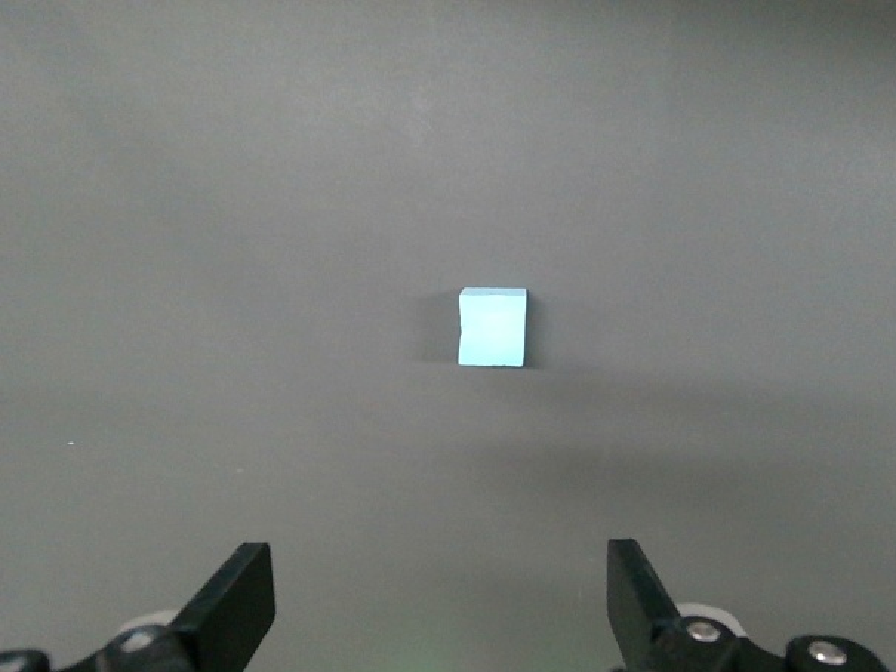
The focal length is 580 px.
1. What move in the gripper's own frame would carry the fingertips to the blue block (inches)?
right 0.8 inches, up 3.0 inches, forward 12.9 inches
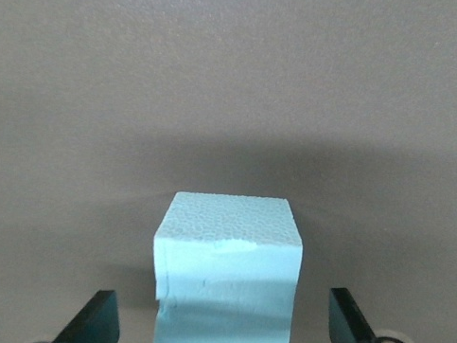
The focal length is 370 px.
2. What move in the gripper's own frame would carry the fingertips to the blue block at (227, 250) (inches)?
right 0.1 inches, up 1.5 inches, back 1.2 inches
